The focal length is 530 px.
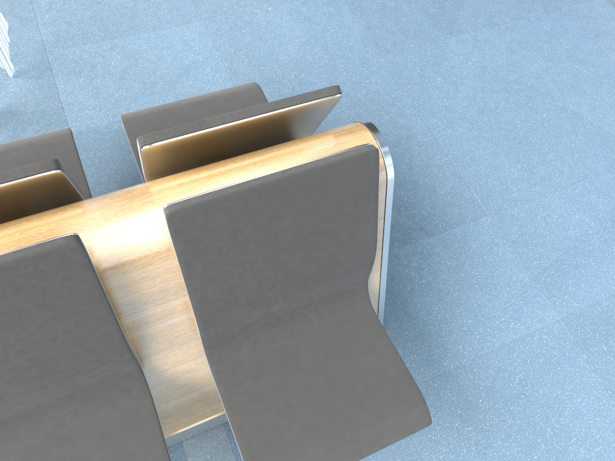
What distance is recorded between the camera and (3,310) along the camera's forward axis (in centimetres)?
103

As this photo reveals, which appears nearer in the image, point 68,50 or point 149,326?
point 149,326

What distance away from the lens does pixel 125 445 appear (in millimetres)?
1305

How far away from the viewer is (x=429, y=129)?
243 cm

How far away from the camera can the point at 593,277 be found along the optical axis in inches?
83.7

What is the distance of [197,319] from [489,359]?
45.3 inches

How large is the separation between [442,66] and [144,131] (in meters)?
1.57

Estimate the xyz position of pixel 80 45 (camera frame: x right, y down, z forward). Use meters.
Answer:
(-1.05, -0.86, 2.47)

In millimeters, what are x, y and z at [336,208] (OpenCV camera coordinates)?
(66, -51, 1241)

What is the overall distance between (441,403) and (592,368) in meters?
0.60

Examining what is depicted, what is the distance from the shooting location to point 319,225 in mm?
1251

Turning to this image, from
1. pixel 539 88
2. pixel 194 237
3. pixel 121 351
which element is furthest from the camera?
pixel 539 88

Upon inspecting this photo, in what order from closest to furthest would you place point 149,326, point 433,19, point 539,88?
point 149,326 < point 539,88 < point 433,19

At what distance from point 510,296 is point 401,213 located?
531 millimetres

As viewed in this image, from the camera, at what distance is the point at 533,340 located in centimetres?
197

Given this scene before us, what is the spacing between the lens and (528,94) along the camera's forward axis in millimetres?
2600

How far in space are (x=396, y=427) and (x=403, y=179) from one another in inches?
45.9

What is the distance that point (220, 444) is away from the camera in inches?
66.4

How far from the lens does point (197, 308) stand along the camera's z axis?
1241mm

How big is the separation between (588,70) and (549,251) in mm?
1158

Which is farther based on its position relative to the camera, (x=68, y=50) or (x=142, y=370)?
(x=68, y=50)

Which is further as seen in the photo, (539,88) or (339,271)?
(539,88)

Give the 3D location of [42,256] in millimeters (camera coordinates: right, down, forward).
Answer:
(-495, 48, 996)
